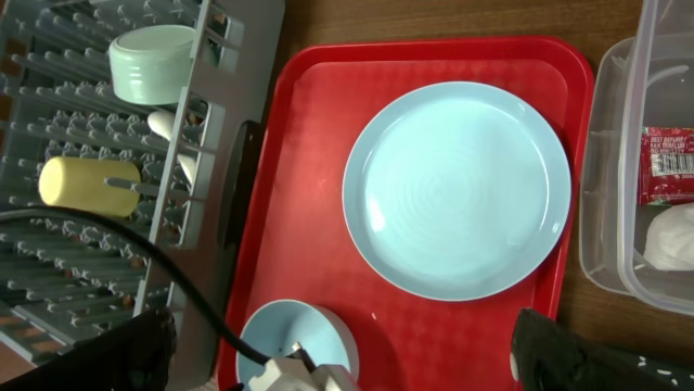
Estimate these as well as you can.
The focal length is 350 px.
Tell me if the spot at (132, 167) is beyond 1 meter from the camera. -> nope
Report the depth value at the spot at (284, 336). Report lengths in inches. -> Close to 14.0 inches.
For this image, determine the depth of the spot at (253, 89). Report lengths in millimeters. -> Estimated at 395 millimeters.
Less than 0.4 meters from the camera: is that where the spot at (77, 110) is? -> nope
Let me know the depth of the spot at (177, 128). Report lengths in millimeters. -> The camera is 326 millimeters from the spot at (177, 128).
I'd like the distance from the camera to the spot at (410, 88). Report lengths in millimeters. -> Close to 340 millimeters.
